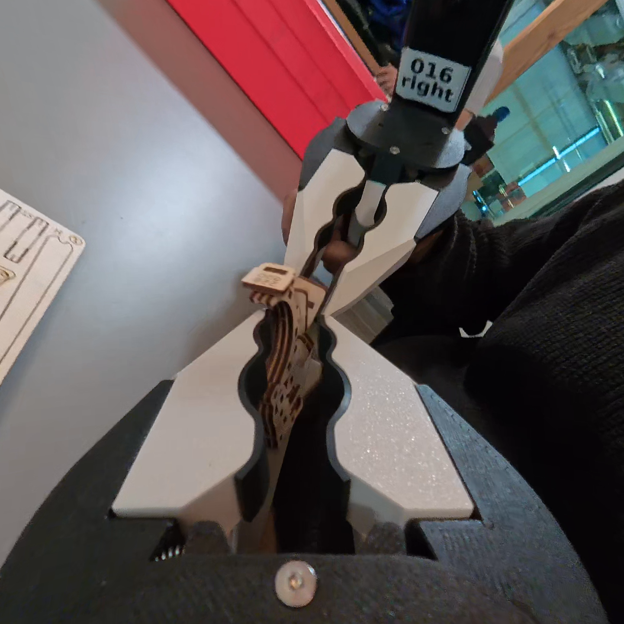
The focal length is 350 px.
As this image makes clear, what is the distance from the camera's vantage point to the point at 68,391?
0.12 m

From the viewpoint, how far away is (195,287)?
19.0 cm

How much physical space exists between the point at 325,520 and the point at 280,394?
76mm

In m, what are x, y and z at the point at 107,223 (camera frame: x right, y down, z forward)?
(-0.098, -0.041, 0.169)

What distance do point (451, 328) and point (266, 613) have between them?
41.9 centimetres

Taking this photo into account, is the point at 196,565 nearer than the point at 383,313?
Yes

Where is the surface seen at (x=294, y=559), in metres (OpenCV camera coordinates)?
(-0.003, 0.038, 0.049)

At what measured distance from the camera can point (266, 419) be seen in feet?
0.48

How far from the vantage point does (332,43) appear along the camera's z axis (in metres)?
0.37

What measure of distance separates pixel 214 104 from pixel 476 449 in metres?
0.37

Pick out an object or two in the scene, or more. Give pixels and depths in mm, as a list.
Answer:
- layered wooden assembly (281, 362): 137 mm
- grey bench (75, 79): 211 mm

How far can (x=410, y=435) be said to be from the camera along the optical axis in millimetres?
77

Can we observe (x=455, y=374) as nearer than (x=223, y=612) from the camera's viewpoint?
No

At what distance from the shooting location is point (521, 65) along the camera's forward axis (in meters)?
2.37

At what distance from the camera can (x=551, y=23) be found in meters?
2.26

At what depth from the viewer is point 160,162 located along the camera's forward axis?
0.751 ft

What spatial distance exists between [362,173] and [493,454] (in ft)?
0.55
